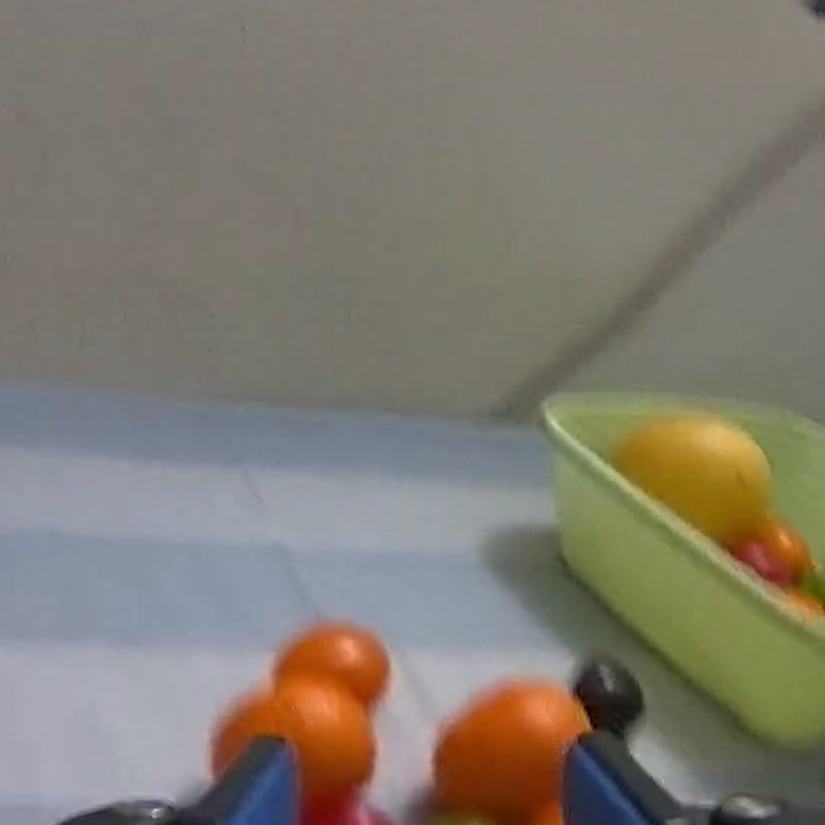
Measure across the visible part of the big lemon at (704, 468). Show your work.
Actual size ≈ 5.9 cm
Endpoints: (642, 424), (768, 514)
Size in the image = √((768 - 642)² + (514 - 424)²) = 155 px
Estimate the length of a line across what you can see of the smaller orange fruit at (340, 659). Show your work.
Actual size ≈ 2.9 cm
Endpoints: (285, 642), (389, 674)
Size in the image = √((389 - 285)² + (674 - 642)²) = 109 px
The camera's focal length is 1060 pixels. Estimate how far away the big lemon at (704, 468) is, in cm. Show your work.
Depth = focal length × actual size / size in the image = 1060 × 5.9 / 155 = 40.3 cm
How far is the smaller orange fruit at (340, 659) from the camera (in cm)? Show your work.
Depth = focal length × actual size / size in the image = 1060 × 2.9 / 109 = 28.2 cm
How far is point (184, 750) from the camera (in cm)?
26.0
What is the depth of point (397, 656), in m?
0.321
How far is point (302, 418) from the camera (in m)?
0.466
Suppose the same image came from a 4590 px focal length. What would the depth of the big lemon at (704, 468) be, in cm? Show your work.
Depth = focal length × actual size / size in the image = 4590 × 5.9 / 155 = 174.7 cm
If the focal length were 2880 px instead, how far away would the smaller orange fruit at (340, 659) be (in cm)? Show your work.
Depth = focal length × actual size / size in the image = 2880 × 2.9 / 109 = 76.6 cm
